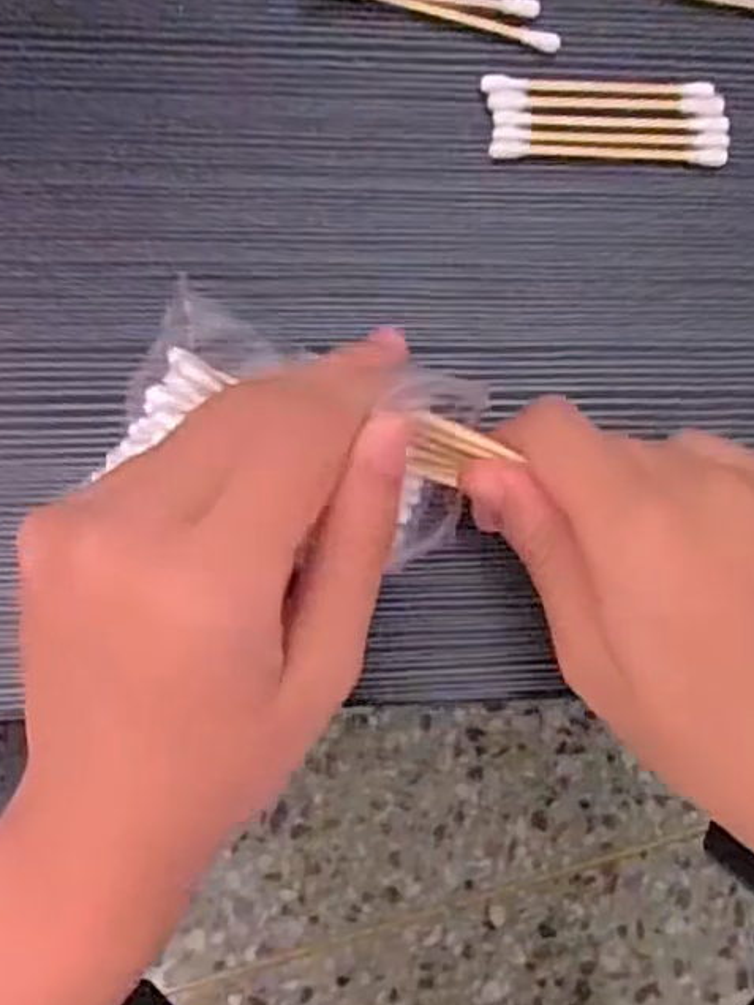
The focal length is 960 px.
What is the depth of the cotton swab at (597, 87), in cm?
28.2
